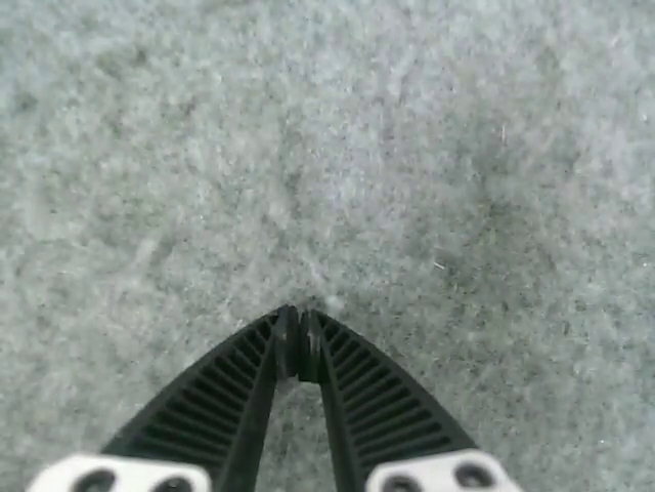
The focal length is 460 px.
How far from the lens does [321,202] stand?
0.442 feet

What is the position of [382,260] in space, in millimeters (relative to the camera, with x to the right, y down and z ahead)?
(14, 4, 139)

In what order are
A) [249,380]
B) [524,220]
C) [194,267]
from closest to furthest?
[249,380]
[194,267]
[524,220]

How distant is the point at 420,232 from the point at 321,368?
5.5 centimetres

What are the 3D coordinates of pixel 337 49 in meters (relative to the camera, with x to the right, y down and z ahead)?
(0.000, -0.058, 0.136)

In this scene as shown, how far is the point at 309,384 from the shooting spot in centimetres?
13.2

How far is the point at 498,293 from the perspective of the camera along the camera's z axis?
147mm

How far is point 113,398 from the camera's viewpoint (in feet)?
0.401

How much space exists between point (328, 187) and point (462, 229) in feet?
0.146

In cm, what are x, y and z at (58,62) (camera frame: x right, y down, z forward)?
(-7.2, -4.8, 12.0)

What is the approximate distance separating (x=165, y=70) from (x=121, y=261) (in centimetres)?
5.3

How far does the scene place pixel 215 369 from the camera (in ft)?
0.316

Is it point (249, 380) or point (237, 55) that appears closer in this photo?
point (249, 380)

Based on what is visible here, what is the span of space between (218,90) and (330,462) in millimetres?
109

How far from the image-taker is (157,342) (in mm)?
124

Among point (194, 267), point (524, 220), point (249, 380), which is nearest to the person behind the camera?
point (249, 380)

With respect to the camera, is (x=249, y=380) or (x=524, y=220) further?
(x=524, y=220)

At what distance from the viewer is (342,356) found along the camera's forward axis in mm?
107

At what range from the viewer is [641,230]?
15.9cm

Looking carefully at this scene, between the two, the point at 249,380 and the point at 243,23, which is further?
the point at 243,23

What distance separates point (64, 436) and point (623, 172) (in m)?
0.188

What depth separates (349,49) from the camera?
0.449ft

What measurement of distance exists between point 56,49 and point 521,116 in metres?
0.136
